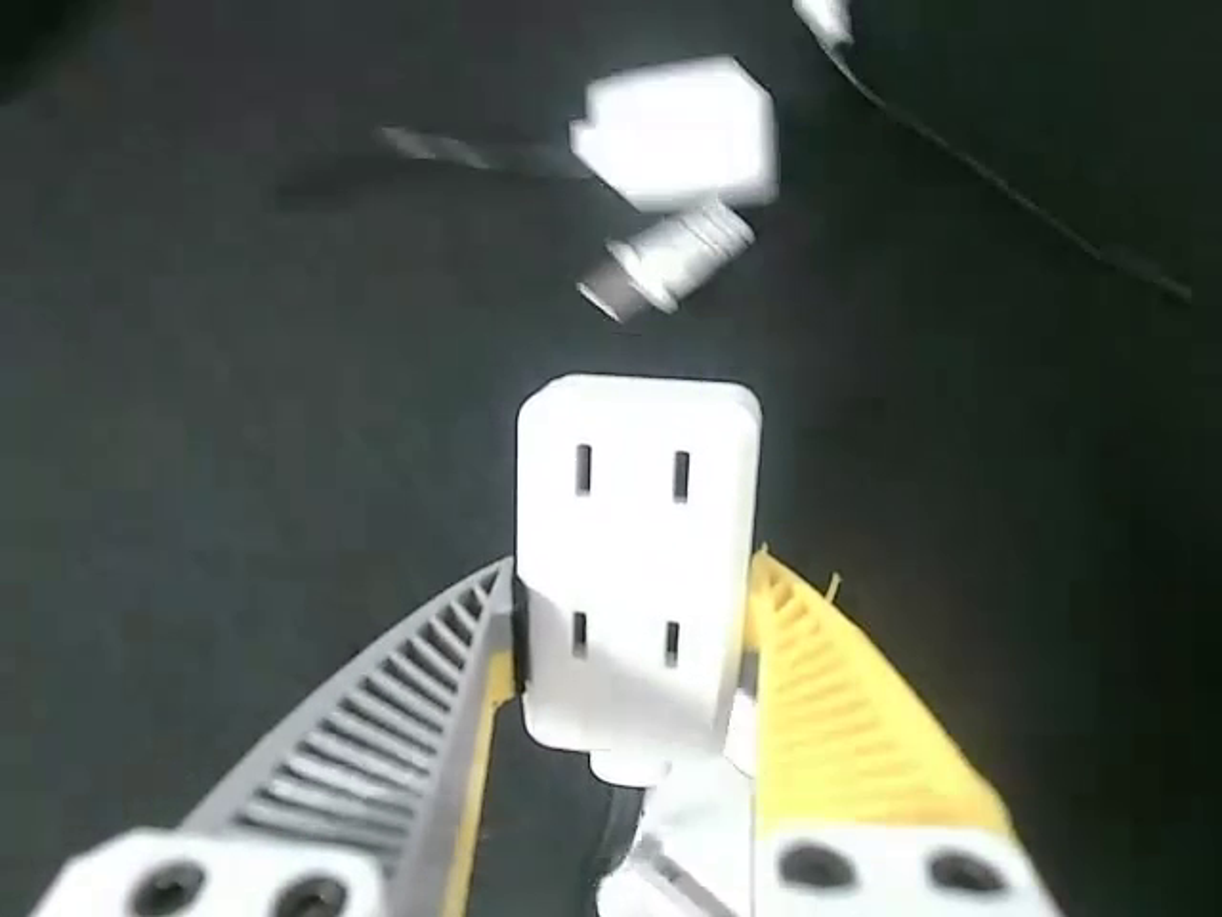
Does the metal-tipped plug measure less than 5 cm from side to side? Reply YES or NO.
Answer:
YES
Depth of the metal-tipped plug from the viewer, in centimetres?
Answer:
~29.3 cm
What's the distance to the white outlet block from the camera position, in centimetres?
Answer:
~12.2 cm
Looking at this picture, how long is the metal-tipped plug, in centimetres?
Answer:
~5.2 cm
